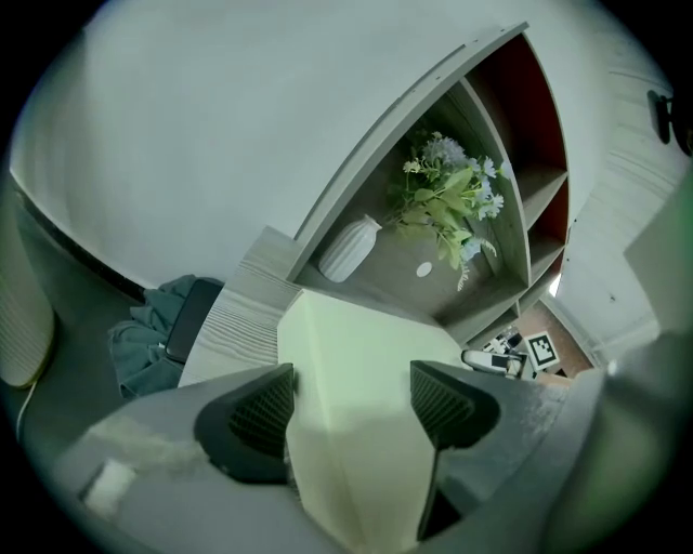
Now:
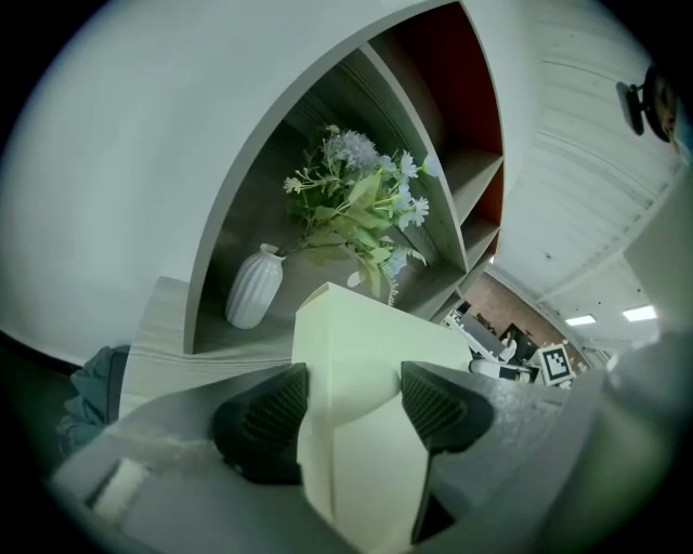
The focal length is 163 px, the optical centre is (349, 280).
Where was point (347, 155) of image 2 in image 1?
[444, 154]
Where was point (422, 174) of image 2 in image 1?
[499, 177]
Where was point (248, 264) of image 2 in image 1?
[350, 228]
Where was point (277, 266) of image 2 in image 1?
[373, 234]
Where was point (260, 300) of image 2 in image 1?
[352, 259]
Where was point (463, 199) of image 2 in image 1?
[531, 208]
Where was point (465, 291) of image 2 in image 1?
[523, 310]
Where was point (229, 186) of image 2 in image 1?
[377, 157]
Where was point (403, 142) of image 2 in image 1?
[484, 150]
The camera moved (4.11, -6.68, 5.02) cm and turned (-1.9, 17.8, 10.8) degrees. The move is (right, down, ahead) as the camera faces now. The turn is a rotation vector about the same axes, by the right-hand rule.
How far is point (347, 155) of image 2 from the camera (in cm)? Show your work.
In image 1: (444, 154)
Lens distortion: too large to triangulate
Depth ≈ 14.5 cm
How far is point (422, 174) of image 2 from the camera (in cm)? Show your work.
In image 1: (499, 177)
Lens distortion: too large to triangulate
Depth ≈ 19.2 cm
